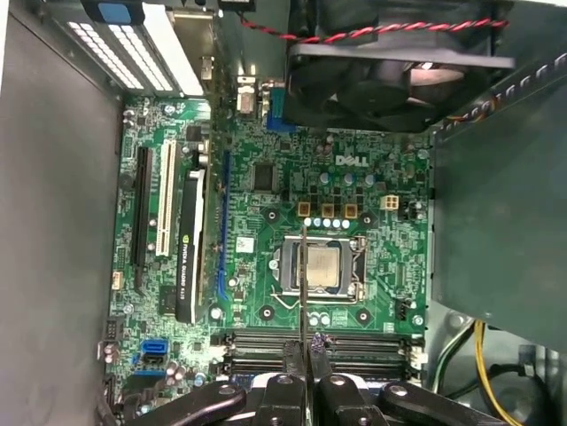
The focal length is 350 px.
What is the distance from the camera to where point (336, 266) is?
269 mm

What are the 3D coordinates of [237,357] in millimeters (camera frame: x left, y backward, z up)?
(33, -263, -105)

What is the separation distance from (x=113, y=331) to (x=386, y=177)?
239 millimetres

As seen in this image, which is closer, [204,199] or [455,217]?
[204,199]

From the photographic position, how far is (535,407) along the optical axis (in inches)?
11.28

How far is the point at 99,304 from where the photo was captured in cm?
25.5

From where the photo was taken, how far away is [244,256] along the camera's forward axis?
0.272 meters

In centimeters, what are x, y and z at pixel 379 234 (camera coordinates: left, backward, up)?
(-7.7, -27.8, -1.3)

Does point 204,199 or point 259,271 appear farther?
point 259,271

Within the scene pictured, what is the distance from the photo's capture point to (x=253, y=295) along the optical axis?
0.271m

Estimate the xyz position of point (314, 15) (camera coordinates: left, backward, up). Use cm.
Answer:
(-1.3, -13.8, 8.0)

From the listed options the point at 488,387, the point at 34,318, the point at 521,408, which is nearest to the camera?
the point at 34,318

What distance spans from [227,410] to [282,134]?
0.221 metres

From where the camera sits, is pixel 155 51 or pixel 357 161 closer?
pixel 155 51

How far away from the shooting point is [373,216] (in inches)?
10.97

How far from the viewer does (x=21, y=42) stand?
16.7 centimetres

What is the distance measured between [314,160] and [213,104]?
0.100m

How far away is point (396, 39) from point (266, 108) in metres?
0.149

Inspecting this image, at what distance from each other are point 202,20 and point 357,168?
0.157 meters

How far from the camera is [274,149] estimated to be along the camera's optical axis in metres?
0.278

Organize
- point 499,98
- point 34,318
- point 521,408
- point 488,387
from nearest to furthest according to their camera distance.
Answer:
point 34,318 < point 499,98 < point 488,387 < point 521,408

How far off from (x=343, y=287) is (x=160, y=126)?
18.9 cm

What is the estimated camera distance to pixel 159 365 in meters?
0.259
